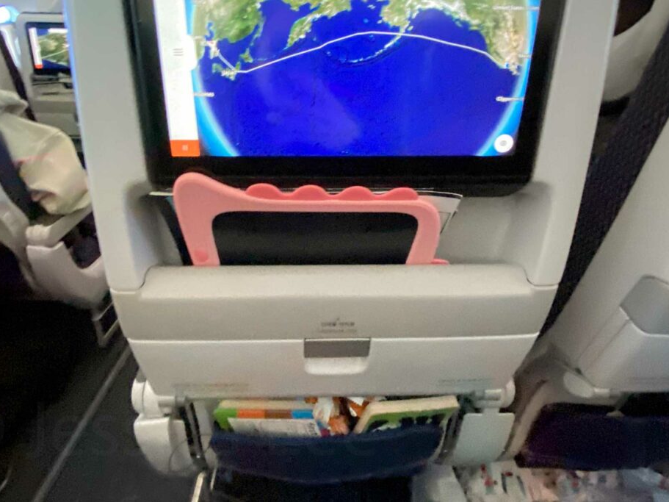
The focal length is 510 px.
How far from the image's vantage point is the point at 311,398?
2.67 ft

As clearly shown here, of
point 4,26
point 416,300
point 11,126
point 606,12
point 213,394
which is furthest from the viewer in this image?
point 4,26

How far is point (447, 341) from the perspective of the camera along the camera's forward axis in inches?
27.5

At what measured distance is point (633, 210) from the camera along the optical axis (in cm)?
72

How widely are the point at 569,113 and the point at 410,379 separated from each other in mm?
413

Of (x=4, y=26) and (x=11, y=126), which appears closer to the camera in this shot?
(x=11, y=126)

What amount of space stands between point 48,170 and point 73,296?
422 millimetres

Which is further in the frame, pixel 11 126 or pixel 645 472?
pixel 11 126

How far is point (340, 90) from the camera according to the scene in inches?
22.6

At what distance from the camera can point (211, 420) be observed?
2.88ft

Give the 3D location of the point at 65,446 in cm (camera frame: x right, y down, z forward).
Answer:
(-79, 57, 148)

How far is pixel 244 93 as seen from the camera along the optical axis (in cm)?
57

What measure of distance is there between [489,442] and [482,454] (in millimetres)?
42

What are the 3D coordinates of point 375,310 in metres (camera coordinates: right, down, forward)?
(0.05, 0.08, 0.65)

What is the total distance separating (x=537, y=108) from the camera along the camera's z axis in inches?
23.2

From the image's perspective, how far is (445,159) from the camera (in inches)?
24.4

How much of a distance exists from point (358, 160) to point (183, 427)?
0.52m

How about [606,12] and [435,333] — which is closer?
[606,12]

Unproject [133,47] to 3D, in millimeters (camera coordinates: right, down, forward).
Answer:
(-206, -208, 521)

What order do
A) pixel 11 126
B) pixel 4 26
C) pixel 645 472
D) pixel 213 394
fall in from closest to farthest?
pixel 213 394, pixel 645 472, pixel 11 126, pixel 4 26

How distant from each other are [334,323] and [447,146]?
26 centimetres

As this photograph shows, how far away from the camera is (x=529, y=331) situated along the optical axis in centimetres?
70

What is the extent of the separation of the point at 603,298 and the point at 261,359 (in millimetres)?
519
